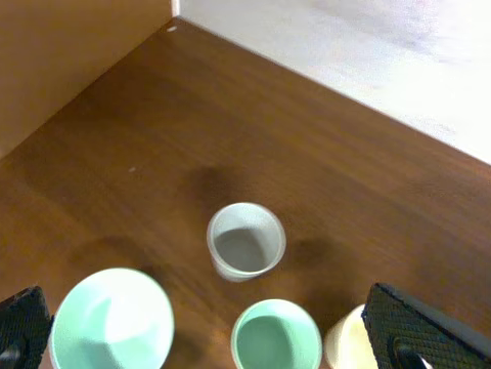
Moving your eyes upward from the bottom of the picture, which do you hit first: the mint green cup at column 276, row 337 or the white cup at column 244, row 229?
the mint green cup
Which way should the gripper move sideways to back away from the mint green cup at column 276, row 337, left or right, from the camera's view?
left
